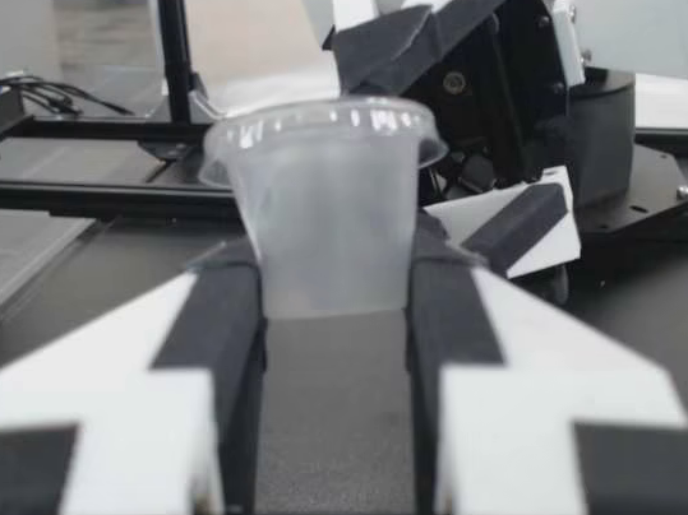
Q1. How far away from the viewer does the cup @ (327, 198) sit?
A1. 104 mm

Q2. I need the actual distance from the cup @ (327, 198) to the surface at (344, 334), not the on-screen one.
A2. 360 mm

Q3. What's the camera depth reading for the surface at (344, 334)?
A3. 459 mm

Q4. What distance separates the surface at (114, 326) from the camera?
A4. 82 mm

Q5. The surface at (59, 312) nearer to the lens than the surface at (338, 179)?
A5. no

